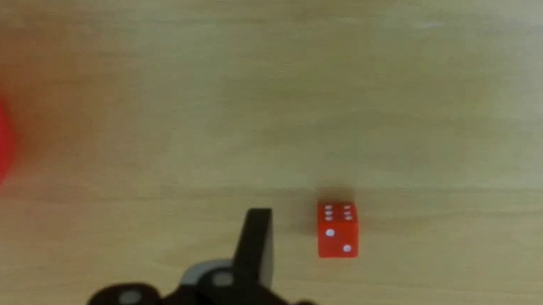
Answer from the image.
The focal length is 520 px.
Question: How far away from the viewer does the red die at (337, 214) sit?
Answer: 0.194 meters

